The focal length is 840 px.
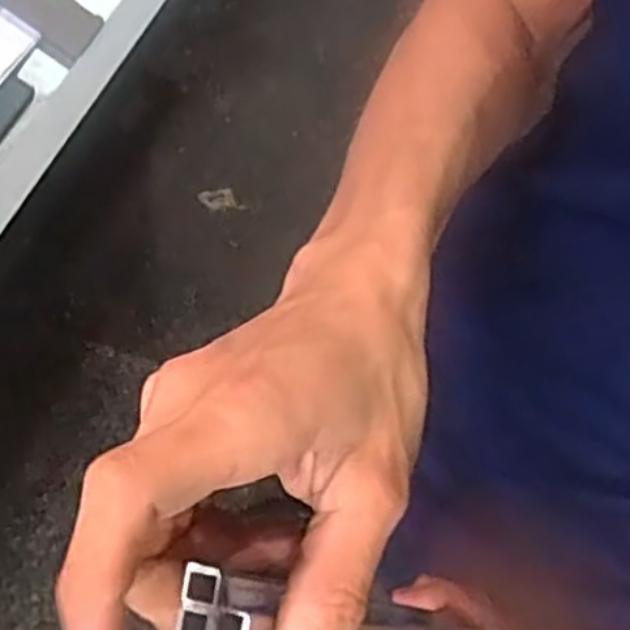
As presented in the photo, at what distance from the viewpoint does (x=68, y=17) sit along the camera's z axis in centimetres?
56.0

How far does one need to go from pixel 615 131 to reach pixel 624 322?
0.074m

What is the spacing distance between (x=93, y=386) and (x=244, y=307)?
1.011 feet

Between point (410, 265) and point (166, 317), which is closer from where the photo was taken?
point (410, 265)

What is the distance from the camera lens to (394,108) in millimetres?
367

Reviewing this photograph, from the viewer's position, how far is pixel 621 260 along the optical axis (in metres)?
0.335

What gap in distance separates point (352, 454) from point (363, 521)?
0.058 ft

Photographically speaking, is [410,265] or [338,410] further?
[410,265]

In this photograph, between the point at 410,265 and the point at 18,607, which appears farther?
the point at 18,607

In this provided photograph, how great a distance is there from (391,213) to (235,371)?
0.105 m

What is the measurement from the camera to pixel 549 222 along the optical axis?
39.1 centimetres

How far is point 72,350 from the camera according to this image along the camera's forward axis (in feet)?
4.714

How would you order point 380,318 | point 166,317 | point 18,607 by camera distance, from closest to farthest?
point 380,318
point 18,607
point 166,317

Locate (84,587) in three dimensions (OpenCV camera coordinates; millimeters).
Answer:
(-54, 63, 200)

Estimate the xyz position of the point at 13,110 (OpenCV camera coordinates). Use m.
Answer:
(-0.206, -0.139, 0.540)

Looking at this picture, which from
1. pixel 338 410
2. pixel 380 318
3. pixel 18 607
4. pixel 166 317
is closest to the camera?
pixel 338 410

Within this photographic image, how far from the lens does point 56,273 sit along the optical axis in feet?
4.740

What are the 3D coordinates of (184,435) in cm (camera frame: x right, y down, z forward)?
(-3.4, 3.0, 21.6)

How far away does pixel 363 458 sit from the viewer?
25.4 centimetres

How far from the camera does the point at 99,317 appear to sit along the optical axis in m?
1.461

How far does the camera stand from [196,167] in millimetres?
1563

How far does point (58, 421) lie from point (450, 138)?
122.6 cm

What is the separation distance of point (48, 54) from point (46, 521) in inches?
40.77
